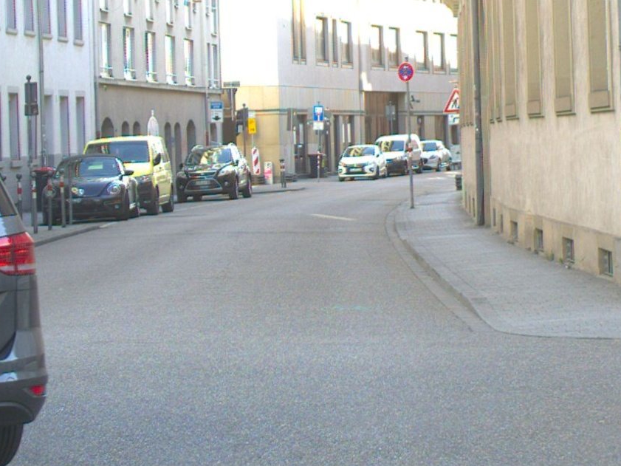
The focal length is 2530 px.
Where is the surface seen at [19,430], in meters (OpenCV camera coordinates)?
(-1.15, 0.77, 10.02)

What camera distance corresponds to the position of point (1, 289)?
32.5 ft

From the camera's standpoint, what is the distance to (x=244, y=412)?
13.1m

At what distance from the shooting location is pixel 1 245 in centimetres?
992

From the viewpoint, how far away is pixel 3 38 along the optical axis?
5556 centimetres

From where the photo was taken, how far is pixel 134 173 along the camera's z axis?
179 ft

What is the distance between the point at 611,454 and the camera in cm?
1157

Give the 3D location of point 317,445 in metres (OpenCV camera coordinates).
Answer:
(0.03, 0.98, 11.75)

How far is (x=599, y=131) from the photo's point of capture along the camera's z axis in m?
25.9

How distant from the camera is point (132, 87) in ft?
242

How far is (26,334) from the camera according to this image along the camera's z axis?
10002 millimetres

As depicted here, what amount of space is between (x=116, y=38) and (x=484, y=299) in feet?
161

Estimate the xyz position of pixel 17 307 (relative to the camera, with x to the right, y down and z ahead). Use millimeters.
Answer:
(-1155, 291, 9973)
